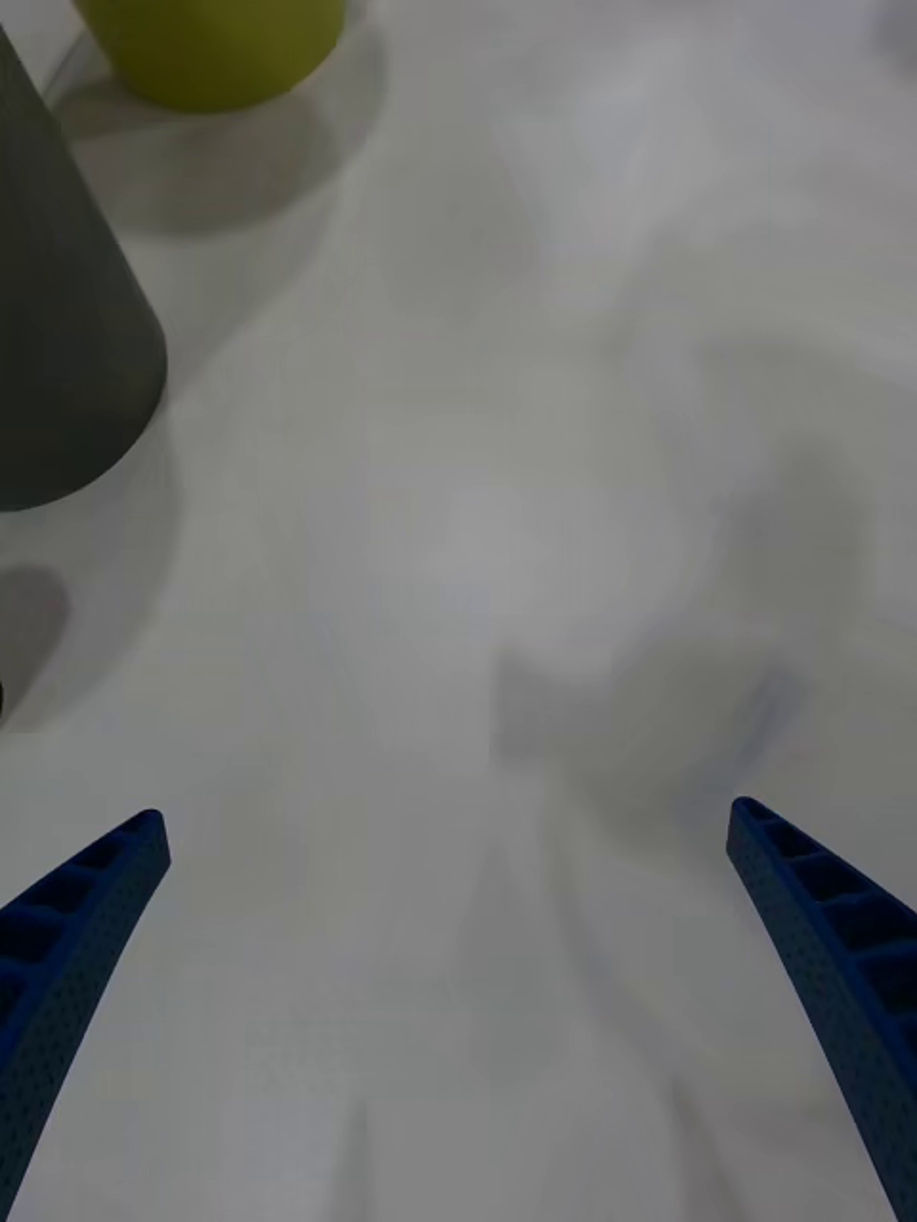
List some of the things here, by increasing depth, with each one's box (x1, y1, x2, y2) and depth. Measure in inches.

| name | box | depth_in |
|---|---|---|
| dark gray cylinder | [0, 31, 166, 510] | 13.1 |
| yellow-green cup | [76, 0, 344, 111] | 16.7 |

